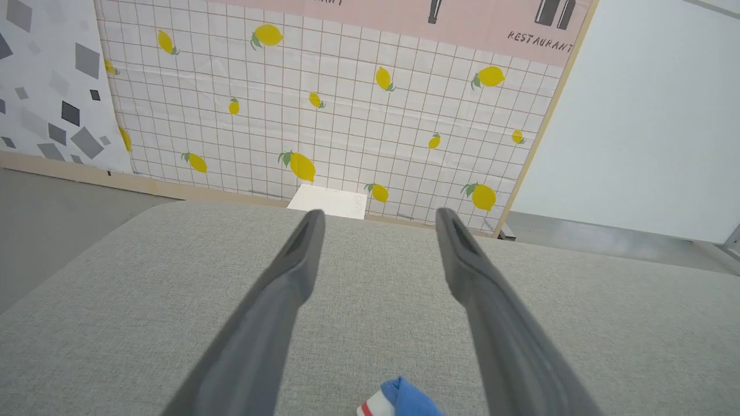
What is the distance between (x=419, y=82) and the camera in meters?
0.764

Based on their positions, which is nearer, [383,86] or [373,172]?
[383,86]

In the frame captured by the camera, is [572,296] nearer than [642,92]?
Yes

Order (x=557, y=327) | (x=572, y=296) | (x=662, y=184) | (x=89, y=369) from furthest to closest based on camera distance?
(x=662, y=184), (x=572, y=296), (x=557, y=327), (x=89, y=369)

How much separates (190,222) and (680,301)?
25.71 inches

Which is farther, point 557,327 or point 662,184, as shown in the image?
point 662,184

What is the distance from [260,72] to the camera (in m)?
0.767

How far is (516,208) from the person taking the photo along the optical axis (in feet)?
3.703

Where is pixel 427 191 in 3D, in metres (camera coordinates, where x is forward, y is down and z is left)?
(0.919, -0.020, -0.192)

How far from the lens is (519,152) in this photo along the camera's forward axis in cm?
84.3

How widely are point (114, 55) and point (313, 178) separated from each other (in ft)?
2.143

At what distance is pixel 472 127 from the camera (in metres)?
0.816

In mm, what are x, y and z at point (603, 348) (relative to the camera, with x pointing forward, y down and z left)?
(261, 147, -228)

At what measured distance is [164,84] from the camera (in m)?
0.794

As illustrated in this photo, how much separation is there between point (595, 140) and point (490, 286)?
121.8cm

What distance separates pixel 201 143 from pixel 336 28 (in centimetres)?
54.7

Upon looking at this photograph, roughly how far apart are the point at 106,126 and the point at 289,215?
89.5 centimetres

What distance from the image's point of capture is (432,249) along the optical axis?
0.375 metres

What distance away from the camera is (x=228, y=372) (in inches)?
2.15

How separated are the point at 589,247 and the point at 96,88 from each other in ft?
5.866

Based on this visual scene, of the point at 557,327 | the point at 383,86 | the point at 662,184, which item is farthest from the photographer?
the point at 662,184

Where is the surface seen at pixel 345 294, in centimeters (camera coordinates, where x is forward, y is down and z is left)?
(27.9, 9.6, 2.3)

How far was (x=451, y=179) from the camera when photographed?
2.941 feet
